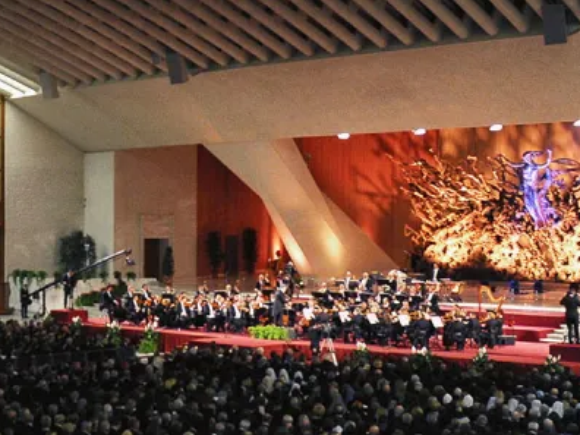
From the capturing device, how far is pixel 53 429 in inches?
509

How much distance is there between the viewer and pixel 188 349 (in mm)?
19631

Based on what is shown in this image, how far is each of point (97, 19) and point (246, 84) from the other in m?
3.66

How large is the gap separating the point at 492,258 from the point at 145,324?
35.8 feet

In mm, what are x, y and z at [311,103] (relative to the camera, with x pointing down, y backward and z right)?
(-2601, -26918, 483)

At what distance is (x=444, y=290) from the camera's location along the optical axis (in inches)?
1161

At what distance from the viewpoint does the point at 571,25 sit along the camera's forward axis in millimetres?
20757

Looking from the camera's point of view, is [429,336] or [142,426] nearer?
[142,426]

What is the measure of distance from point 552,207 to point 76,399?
767 inches

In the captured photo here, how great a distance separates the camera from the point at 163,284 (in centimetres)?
3414

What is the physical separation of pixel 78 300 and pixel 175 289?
12.1 feet

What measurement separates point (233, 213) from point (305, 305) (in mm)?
14205

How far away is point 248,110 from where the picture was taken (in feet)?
93.1

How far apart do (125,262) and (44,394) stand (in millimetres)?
19306

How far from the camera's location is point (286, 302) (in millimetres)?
25047

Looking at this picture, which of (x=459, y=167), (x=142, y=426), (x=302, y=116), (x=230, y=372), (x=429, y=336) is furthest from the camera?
(x=459, y=167)

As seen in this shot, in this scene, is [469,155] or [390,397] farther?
[469,155]

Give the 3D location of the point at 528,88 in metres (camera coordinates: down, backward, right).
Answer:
(-2.55, -23.48, 4.71)

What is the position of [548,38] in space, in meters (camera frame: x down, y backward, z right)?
(-3.06, -20.37, 4.43)

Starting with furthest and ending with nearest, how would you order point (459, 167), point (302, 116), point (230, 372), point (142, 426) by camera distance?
1. point (459, 167)
2. point (302, 116)
3. point (230, 372)
4. point (142, 426)

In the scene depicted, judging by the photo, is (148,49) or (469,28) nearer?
(469,28)

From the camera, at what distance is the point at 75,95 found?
1233 inches

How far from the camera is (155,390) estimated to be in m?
15.4
